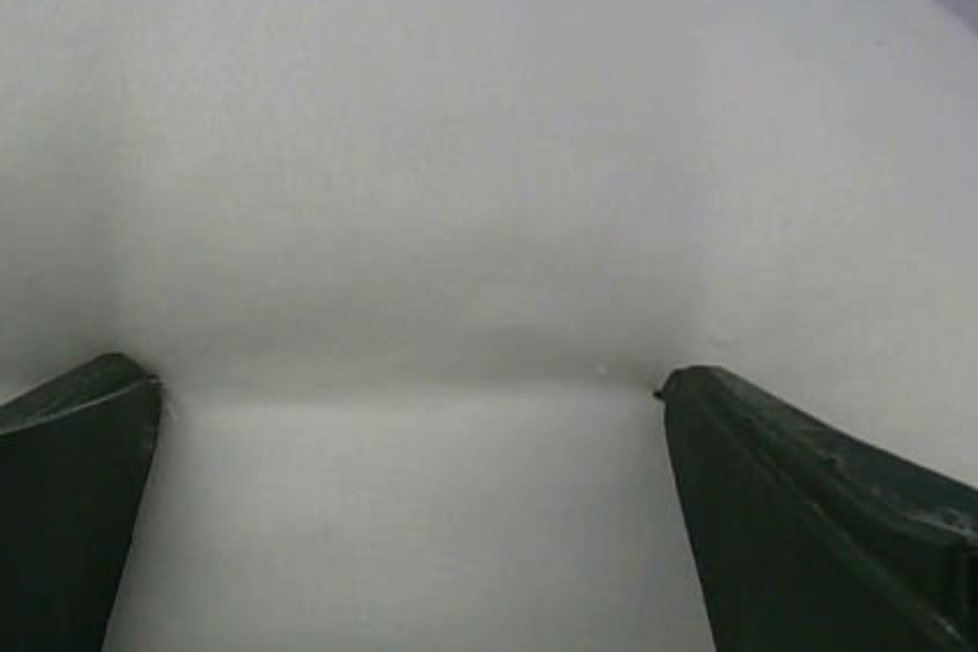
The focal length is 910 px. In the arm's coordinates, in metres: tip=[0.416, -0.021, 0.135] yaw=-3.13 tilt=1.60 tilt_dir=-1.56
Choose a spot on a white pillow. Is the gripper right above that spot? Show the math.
White pillow: at (412, 167)
Going straight down, the gripper lands at: (404, 388)
Error right in the picture ~ -0.001 m
Error up in the picture ~ 0.015 m
Picture right, in the arm's axes = (cos(yaw), sin(yaw)) = (cos(-3.13), sin(-3.13)) = (-1.000, -0.012)
Picture up, in the arm's axes = (-sin(yaw), cos(yaw)) = (0.012, -1.000)
Move = error right * picture right + error up * picture up = -0.001 * (-1.000, -0.012) + 0.015 * (0.012, -1.000) = (0.001, -0.015) m
New position = tip + move = (0.416, -0.021) + (0.001, -0.015) = (0.417, -0.036) m
Distance to move = sqrt(0.001**2 + (-0.015)**2) = 0.015 m
Lined up (within 0.02 m)? 0.015 < 0.02, so yes
